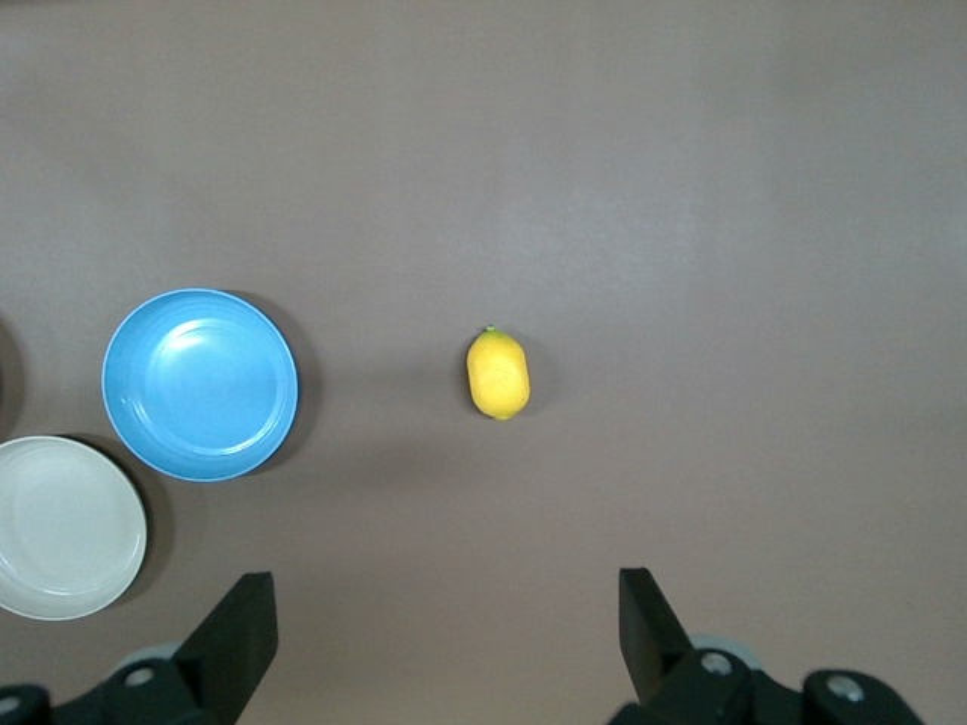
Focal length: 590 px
Prompt: A slot cut to match the width of the lemon is used for the blue plate near (200,381). Is the slot too narrow or too wide for it?
Response: Too narrow

Prompt: Would the blue plate near (200,381) take up more room on the table than the lemon?
Response: Yes

